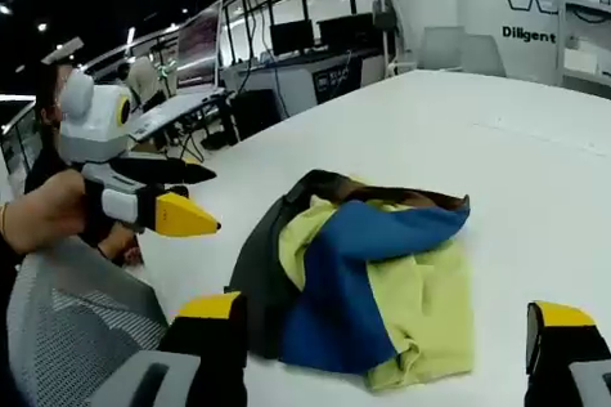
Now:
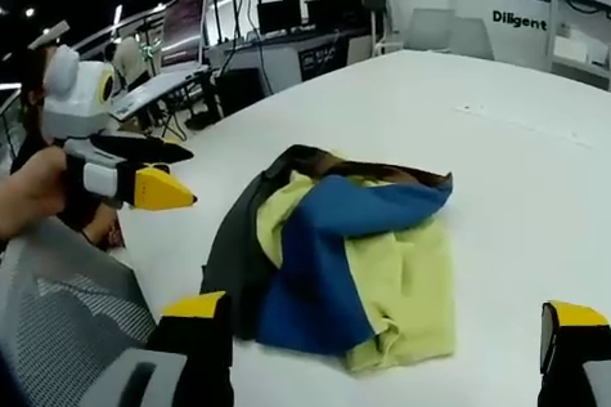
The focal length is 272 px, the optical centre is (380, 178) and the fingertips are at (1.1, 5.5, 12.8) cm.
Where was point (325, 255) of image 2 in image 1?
[348, 278]
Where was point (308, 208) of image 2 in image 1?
[330, 232]
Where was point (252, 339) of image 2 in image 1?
[275, 358]
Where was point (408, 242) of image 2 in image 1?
[428, 265]
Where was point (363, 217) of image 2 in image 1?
[384, 241]
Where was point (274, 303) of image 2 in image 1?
[297, 324]
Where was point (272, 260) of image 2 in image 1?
[294, 283]
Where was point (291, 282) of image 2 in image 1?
[314, 305]
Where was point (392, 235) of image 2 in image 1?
[413, 258]
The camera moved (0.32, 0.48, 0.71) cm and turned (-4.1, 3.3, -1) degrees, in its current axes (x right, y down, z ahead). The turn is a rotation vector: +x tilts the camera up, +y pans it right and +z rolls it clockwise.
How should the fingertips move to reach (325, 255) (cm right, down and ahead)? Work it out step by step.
Same point in image 1: (348, 278)
Lens distortion: small
With the camera's turn undone = (348, 278) rotated by (4.1, -3.3, 1) degrees = (331, 256)
Disparity in x = 331 − 325 = 6 px, too small to triangulate
Estimated depth ≈ 16.9 cm
Right of the camera ≈ -3.5 cm
Down from the camera ≈ 5.0 cm
From the fingertips = (right, down, depth) − fingertips = (-3.5, 5.0, 16.9) − (1.1, 5.5, 12.8) = (-4.6, -0.5, 4.1) cm
Between the fingers? no
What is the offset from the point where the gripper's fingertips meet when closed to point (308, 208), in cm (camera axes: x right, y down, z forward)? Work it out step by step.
Same point in image 1: (330, 232)
Lens distortion: small
With the camera's turn undone = (330, 232) rotated by (4.1, -3.3, 1) degrees = (314, 212)
Disparity in x = 314 − 308 = 6 px, too small to triangulate
Estimated depth ≈ 19.1 cm
Right of the camera = (x − centre x) × depth / focal length = (308 − 380) × 19.1 / 272 = -5.1 cm
Down from the camera = (y − centre y) × depth / focal length = (208 − 178) × 19.1 / 272 = 2.1 cm
From the fingertips = (right, down, depth) − fingertips = (-5.1, 2.1, 19.1) − (1.1, 5.5, 12.8) = (-6.2, -3.4, 6.3) cm
Between the fingers? no
